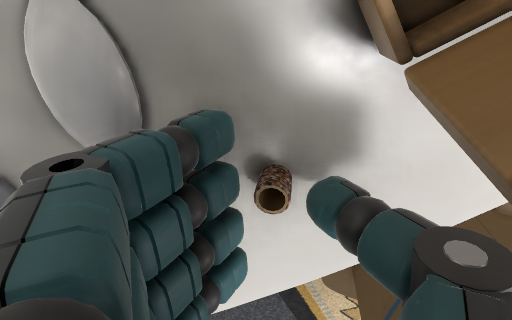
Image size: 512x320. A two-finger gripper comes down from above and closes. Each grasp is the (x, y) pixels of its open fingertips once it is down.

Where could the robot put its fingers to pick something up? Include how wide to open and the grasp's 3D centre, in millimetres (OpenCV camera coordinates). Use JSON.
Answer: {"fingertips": [[241, 175], [309, 187]], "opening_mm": 44, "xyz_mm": [12, 14, 197]}

